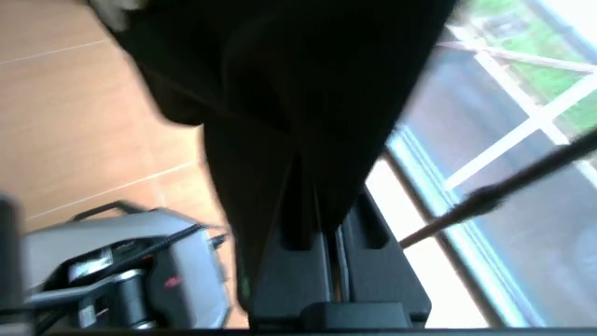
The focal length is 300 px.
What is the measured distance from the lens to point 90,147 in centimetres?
114.9

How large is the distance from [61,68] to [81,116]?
28.5cm

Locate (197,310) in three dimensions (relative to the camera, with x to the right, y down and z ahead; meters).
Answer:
(-0.226, 0.335, 0.707)

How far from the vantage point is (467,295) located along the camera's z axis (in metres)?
1.051

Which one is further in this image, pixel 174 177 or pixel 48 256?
pixel 174 177

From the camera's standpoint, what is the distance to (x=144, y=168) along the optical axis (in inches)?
44.42

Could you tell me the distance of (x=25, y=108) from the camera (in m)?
1.197

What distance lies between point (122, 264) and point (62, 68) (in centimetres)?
102.5

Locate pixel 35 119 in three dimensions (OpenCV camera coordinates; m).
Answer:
(-1.013, -0.192, 1.183)

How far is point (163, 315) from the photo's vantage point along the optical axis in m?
0.714

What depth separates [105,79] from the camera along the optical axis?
1.290m

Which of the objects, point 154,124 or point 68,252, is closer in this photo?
point 68,252

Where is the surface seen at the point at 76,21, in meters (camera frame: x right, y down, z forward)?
(-1.028, -0.695, 1.423)

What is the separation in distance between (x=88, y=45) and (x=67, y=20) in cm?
20.5

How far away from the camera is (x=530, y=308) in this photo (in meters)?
0.989

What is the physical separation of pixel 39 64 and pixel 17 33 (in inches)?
9.24

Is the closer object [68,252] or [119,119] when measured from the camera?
[68,252]

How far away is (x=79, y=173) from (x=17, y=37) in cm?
79.6

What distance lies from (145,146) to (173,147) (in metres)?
0.109

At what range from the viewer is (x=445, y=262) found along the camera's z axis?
3.595ft

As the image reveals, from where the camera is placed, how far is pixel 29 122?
1172 mm
